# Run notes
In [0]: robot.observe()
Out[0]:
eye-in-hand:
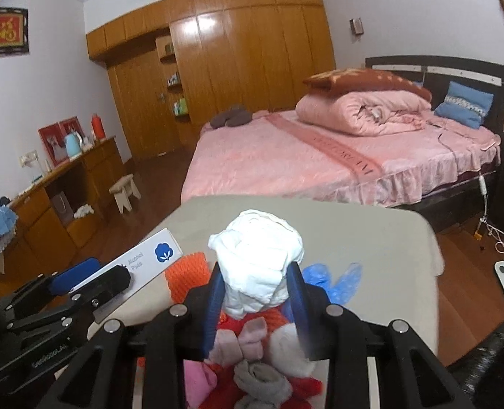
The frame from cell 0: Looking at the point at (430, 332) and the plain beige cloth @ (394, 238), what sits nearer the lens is the point at (430, 332).
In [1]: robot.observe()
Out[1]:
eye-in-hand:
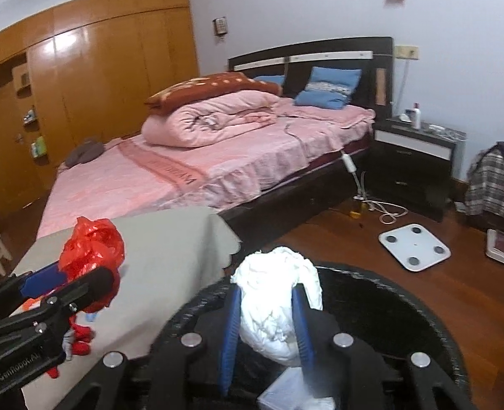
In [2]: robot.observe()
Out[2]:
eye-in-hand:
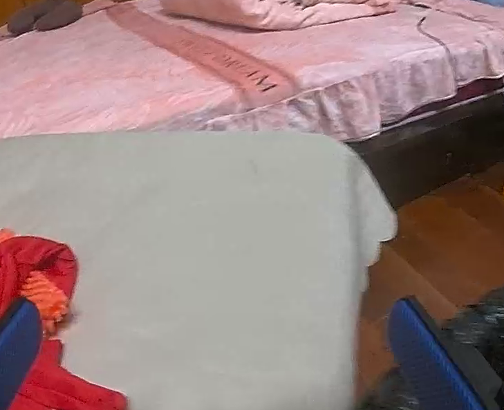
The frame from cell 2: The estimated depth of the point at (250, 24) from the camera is 1.074 metres.
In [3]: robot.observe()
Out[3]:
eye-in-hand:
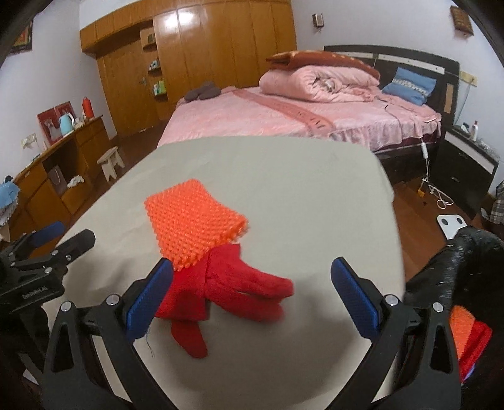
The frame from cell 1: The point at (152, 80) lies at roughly 2.972 metres from the camera.
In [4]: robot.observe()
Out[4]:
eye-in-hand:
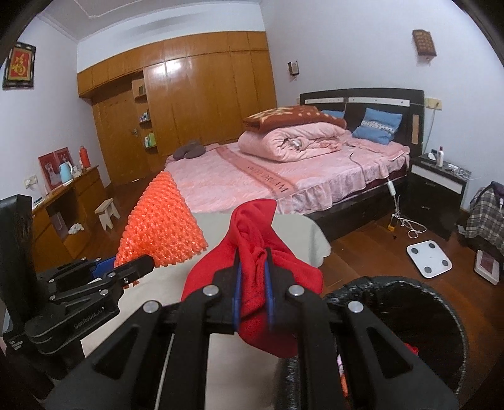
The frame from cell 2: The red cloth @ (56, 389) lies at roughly 0.213 metres from the camera.
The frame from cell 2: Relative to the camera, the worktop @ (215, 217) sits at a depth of 0.370 metres.
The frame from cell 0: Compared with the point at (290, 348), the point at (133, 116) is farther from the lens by 3.018 metres.
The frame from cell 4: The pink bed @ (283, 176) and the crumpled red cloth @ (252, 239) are 0.942 metres apart.
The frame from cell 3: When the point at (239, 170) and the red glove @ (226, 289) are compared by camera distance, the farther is the point at (239, 170).
